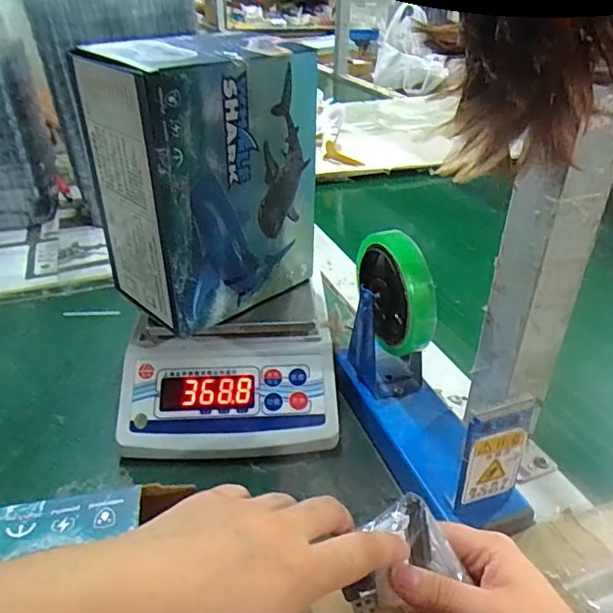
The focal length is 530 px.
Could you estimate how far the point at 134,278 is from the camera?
434 millimetres

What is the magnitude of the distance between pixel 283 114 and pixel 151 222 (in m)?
0.127

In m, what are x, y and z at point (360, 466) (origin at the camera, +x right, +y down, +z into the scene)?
(0.042, 0.123, 0.413)

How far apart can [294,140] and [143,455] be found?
0.879 ft

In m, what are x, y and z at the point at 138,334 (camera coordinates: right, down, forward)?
(-0.141, 0.024, 0.447)

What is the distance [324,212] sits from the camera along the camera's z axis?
1022mm

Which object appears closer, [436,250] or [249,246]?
[249,246]

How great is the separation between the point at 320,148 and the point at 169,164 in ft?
2.346

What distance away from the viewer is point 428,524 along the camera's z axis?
0.906 feet

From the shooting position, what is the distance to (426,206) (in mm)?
1042

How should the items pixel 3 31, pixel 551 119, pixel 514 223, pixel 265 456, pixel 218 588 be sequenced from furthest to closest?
1. pixel 3 31
2. pixel 265 456
3. pixel 514 223
4. pixel 551 119
5. pixel 218 588

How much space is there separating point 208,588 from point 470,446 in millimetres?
176

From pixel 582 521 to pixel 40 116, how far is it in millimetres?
788

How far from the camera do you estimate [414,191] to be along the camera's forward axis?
40.54 inches

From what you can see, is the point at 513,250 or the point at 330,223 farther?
the point at 330,223

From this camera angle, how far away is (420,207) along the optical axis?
104.3 cm

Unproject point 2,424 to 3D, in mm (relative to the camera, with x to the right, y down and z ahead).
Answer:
(-247, 96, 435)

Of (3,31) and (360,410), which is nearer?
(360,410)

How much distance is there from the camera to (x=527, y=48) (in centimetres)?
22.0

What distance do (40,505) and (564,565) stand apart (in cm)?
30.1

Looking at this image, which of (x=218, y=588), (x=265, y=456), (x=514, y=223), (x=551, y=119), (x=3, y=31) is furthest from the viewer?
(x=3, y=31)

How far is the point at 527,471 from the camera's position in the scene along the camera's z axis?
1.315 ft

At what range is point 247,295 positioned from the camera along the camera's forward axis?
0.451 m
